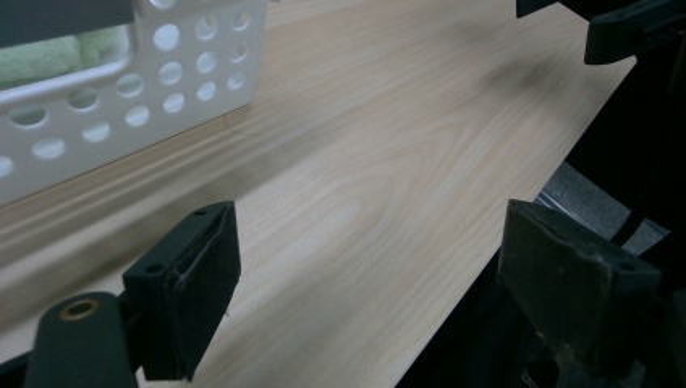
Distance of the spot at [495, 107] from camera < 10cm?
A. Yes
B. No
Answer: B
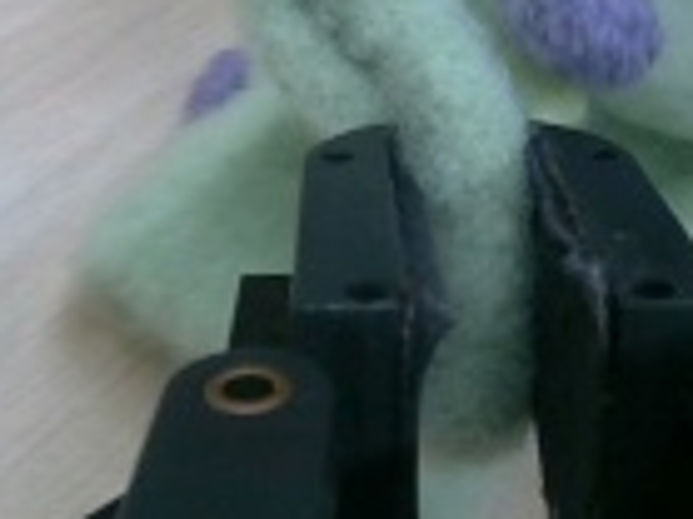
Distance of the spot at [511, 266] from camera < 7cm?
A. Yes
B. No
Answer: B
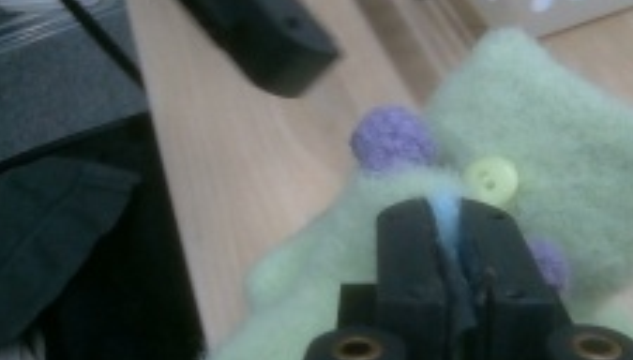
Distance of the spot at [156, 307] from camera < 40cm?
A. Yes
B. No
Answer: A
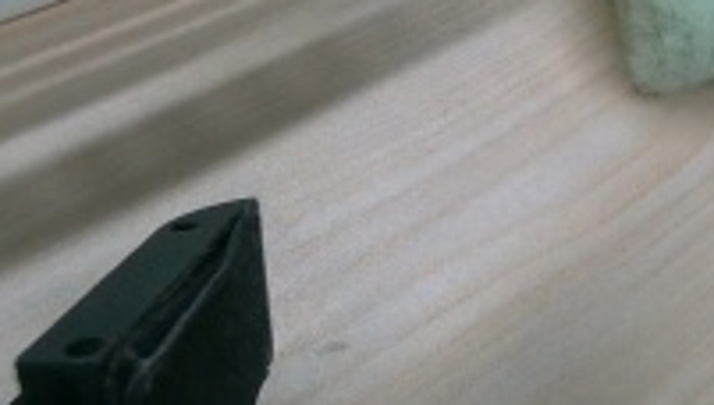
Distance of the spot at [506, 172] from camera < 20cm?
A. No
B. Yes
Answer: B
